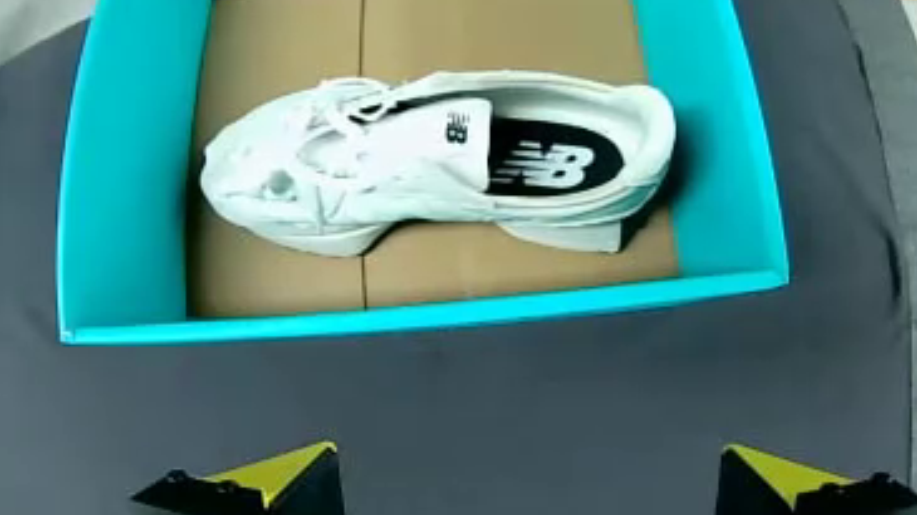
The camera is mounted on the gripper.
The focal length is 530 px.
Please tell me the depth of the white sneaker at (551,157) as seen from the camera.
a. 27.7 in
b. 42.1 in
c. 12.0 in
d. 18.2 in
c.
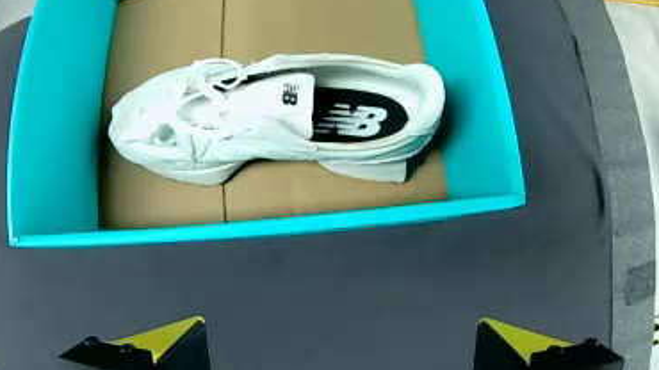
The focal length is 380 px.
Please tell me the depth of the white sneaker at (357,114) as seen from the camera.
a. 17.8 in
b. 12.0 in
b.
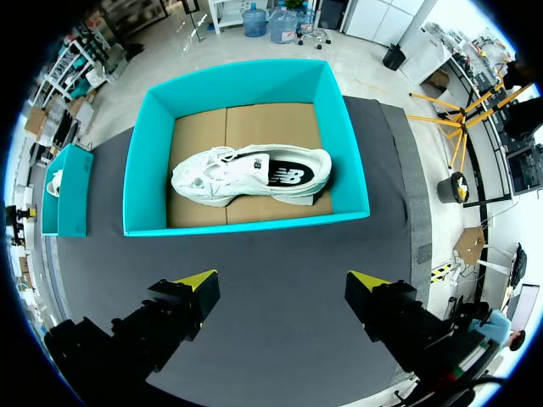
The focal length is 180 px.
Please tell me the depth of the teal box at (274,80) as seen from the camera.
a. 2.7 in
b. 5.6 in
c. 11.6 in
c.
